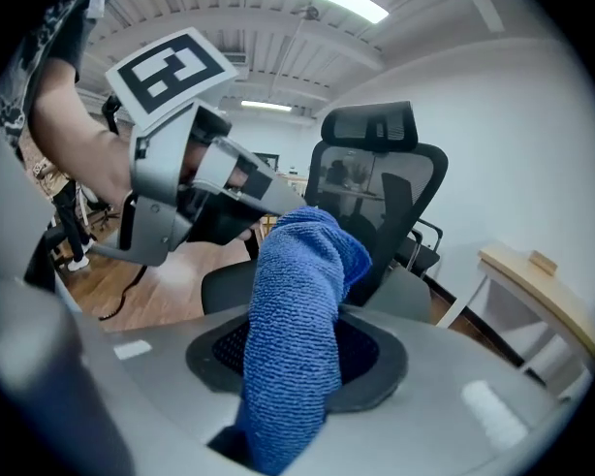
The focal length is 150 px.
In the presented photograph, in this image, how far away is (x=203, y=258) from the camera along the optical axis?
1.304 meters

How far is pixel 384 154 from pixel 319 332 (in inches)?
20.89

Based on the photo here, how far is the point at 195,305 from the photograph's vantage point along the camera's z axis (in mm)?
832

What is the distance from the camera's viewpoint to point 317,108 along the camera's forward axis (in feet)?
10.378

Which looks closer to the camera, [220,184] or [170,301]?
[220,184]

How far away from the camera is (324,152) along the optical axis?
0.571m

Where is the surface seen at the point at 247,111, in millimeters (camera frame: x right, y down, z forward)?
(-1422, -3607, 3197)

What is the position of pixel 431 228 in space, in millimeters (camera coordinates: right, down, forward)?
(1335, -81, 1153)

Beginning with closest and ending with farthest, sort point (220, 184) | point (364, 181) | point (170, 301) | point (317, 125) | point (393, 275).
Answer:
point (220, 184), point (393, 275), point (364, 181), point (170, 301), point (317, 125)

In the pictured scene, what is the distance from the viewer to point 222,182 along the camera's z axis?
88 millimetres

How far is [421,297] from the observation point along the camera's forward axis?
0.172m

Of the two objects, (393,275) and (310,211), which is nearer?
(310,211)

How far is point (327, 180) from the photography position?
561 millimetres

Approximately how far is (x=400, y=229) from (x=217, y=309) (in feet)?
1.983

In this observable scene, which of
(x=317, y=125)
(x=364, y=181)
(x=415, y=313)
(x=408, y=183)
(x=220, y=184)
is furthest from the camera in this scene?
(x=317, y=125)

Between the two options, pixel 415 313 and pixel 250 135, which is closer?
pixel 415 313

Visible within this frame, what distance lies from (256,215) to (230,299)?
433 mm

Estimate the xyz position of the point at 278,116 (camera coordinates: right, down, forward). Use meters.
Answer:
(-0.543, -3.510, 3.446)

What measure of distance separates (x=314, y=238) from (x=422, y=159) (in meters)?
0.469

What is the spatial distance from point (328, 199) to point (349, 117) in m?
0.319

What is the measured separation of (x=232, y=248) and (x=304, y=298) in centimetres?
163.7

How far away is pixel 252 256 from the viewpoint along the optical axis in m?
0.656

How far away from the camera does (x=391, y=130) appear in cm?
32.8
